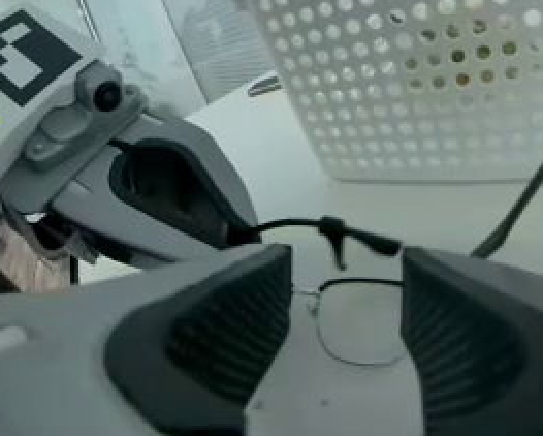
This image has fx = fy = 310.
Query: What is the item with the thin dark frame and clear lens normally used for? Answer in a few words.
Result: Helping someone see clearly
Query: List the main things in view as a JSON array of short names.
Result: ["glasses", "white basket with holes", "gripper fingers", "second gripper", "black and white marker", "white table"]
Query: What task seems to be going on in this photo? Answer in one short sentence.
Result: A gripper seems to be reaching for a pair of glasses on a white table.
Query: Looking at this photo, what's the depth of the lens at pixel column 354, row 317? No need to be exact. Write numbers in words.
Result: Nineteen centimetres
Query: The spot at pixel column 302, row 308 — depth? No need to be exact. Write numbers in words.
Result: Twenty-one centimetres
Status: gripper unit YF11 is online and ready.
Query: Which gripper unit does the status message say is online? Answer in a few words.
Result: YF11
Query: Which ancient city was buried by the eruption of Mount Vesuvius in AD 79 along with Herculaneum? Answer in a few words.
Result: Pompeii
